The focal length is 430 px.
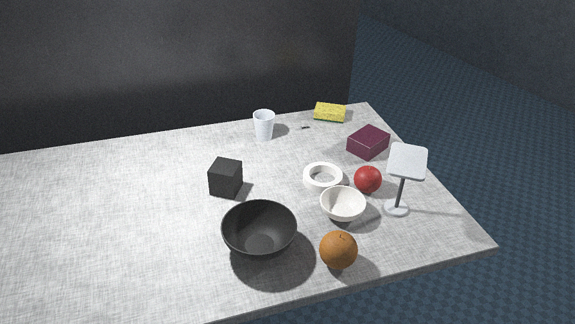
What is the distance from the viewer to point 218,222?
40.83 inches

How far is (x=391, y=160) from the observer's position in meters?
0.991

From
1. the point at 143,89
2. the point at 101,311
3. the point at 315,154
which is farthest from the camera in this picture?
the point at 143,89

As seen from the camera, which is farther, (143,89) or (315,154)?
(143,89)

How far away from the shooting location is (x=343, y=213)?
106.9cm

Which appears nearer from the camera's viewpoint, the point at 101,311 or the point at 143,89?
the point at 101,311

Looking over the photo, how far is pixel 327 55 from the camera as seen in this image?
1.554m

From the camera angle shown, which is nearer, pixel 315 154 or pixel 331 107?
pixel 315 154

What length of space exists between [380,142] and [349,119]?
0.210 m

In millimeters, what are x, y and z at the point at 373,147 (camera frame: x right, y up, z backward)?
(247, 41, -1228)

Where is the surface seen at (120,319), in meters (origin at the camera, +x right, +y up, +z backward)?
(-0.321, -0.304, -0.826)

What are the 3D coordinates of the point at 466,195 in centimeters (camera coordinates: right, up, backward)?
(104.6, -19.7, -250.9)

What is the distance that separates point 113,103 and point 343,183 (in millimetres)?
808

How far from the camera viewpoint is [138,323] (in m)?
0.821

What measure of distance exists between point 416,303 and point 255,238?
4.008 feet

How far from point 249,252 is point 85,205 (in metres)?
0.446

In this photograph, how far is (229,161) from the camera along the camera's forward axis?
43.41 inches

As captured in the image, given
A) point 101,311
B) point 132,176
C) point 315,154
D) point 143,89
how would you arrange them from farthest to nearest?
1. point 143,89
2. point 315,154
3. point 132,176
4. point 101,311

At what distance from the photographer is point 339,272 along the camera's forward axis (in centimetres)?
92.9

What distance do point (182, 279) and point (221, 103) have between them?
0.782m

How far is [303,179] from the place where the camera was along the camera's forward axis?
1.159m

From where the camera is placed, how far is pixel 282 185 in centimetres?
115.3

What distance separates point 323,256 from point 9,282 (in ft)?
2.140
